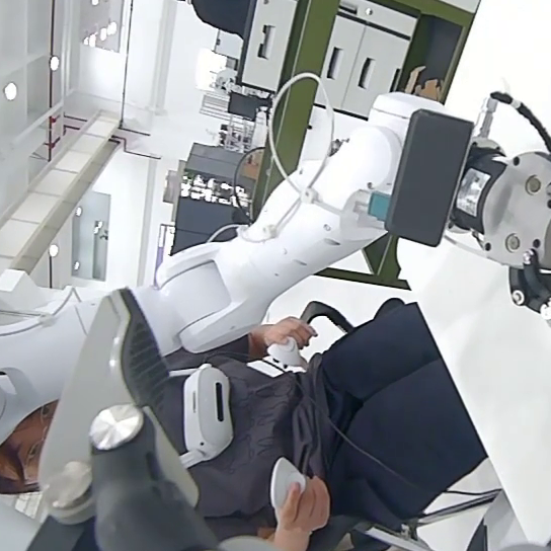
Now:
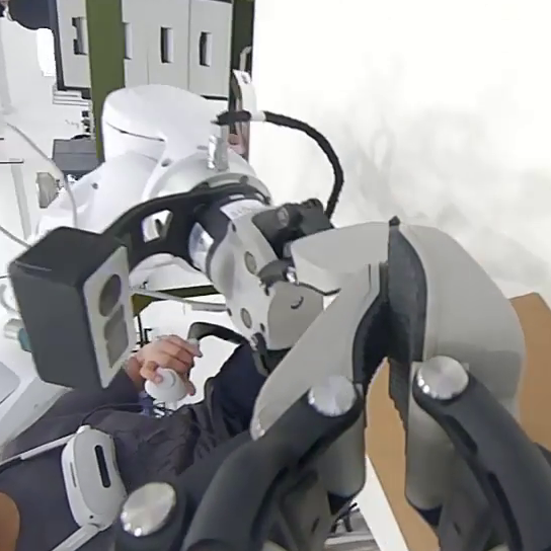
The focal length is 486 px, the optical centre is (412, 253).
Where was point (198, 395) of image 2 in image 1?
[305, 365]
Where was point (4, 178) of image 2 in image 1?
[141, 169]
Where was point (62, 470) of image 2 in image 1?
[183, 395]
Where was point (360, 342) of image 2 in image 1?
moved
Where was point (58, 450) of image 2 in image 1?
[181, 376]
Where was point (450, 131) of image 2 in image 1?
out of view
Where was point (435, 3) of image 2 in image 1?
out of view
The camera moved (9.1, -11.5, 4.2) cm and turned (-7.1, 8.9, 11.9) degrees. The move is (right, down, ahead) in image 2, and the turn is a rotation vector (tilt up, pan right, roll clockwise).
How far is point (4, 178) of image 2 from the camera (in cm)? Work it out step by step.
In image 1: (141, 169)
Lens distortion: too large to triangulate
Depth: about 491.3 cm
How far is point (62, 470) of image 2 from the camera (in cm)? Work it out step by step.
In image 1: (183, 395)
Lens distortion: too large to triangulate
Depth: about 75.3 cm
